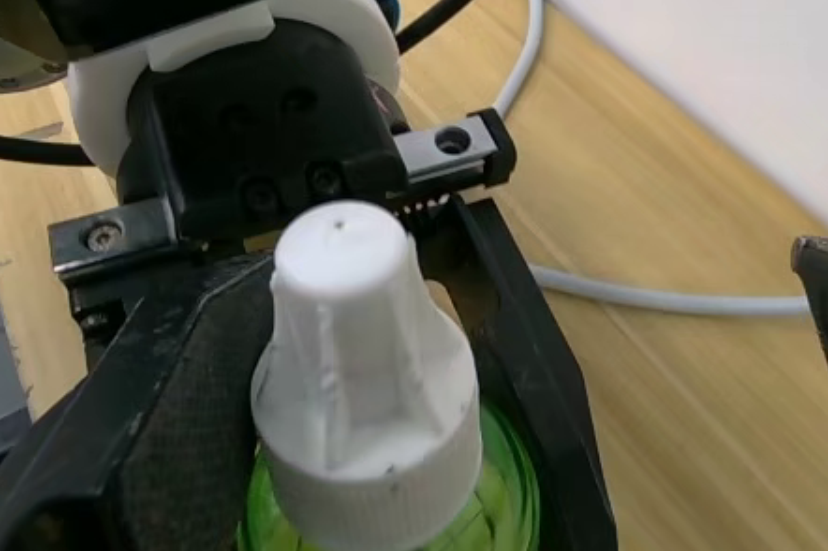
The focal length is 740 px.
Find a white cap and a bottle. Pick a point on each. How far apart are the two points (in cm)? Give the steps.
White cap: at (364, 392), depth: about 7.4 cm
Bottle: at (390, 529), depth: about 7.9 cm
Offset across the image: about 1.6 cm
Depth offset = 7.9 - 7.4 = 0.5 cm
Straight-line distance = sqrt(offset across the image^2 + depth offset^2) = sqrt(1.6^2 + 0.5^2) = 1.7 cm
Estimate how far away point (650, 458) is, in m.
0.249
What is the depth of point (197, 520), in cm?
6.8
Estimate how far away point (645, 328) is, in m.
0.280
